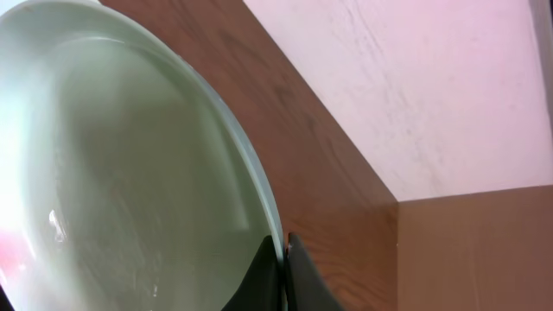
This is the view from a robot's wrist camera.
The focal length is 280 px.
### So how much further back is the spot at pixel (429, 145) than the spot at pixel (262, 76), then?
Just about 16.2 cm.

### So how much further back is the spot at pixel (338, 51) than the spot at pixel (281, 199), then?
Just about 6.9 cm.

### So how much further back is the spot at pixel (483, 258) than the spot at pixel (369, 27), then?
Just about 14.2 cm.

### Given 20 cm, is the spot at pixel (390, 75) nearer the camera than that?
no

### Estimate how far the spot at pixel (262, 76) lies from the spot at pixel (483, 258) in the physical scene.
approx 61.6 cm

### What distance separates the spot at pixel (281, 199) from the spot at pixel (390, 75)?
The distance is about 31.8 cm.

